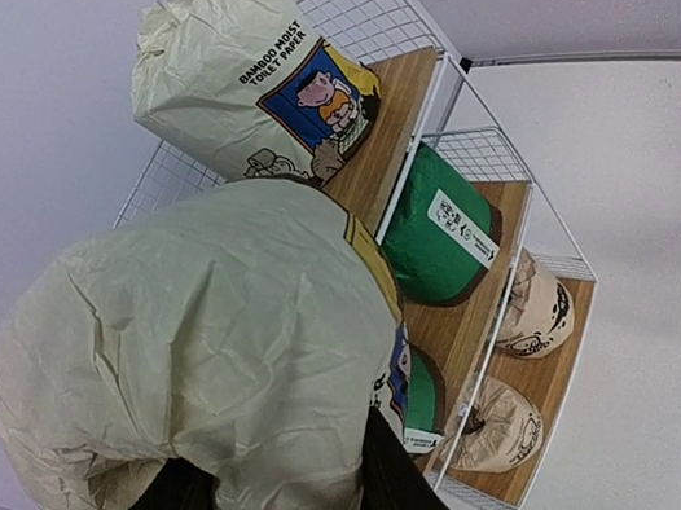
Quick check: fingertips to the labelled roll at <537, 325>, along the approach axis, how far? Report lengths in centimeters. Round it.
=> 25 centimeters or so.
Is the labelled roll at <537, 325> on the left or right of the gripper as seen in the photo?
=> Going by the photo, right.
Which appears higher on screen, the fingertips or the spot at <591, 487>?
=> The fingertips are higher in the photo.
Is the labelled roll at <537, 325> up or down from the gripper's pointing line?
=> Go down.
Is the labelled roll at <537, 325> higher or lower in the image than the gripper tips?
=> The labelled roll at <537, 325> is higher in the image.
